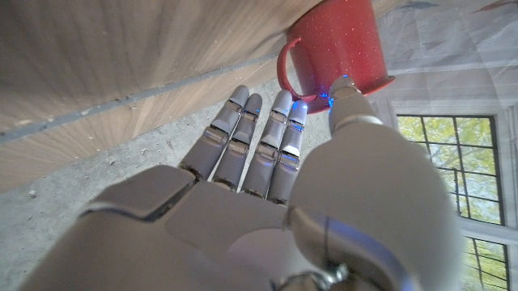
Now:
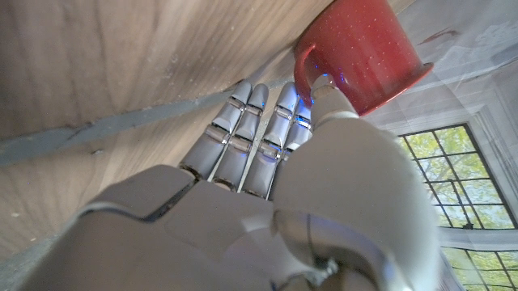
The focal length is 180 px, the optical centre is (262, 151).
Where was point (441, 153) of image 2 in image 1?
[455, 141]
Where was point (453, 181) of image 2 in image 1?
[457, 171]
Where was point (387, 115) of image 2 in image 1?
[409, 92]
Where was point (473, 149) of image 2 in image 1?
[490, 144]
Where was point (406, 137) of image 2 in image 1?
[423, 118]
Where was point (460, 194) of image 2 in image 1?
[459, 184]
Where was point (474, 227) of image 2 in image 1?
[461, 215]
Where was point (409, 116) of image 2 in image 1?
[433, 97]
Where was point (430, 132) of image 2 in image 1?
[450, 117]
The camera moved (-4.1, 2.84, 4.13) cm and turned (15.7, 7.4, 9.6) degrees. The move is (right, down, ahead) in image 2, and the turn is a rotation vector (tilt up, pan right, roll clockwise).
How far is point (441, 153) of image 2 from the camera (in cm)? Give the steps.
In image 1: (455, 141)
Lens distortion: small
With the camera's turn undone = (455, 141) rotated by (-15.7, -7.4, -9.6) degrees = (411, 162)
Disparity in x = 411 − 441 = -30 px
Pixels from centre = 411 − 262 = 149 px
Depth = (focal length × move right − pixels from centre × move ahead) / disparity = (180 × (-4.1) − 149 × 4.13) / (-30) = (-738 − 615.37) / (-30) = -1353.37 / (-30) = 45.1 cm
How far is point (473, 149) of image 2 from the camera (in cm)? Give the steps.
In image 1: (490, 144)
Lens distortion: small
With the camera's turn undone = (490, 144) rotated by (-15.7, -7.4, -9.6) degrees = (438, 160)
Disparity in x = 438 − 473 = -35 px
Pixels from centre = 438 − 262 = 176 px
Depth = (focal length × move right − pixels from centre × move ahead) / disparity = (180 × (-4.1) − 176 × 4.13) / (-35) = (-738 − 726.88) / (-35) = -1464.88 / (-35) = 41.9 cm
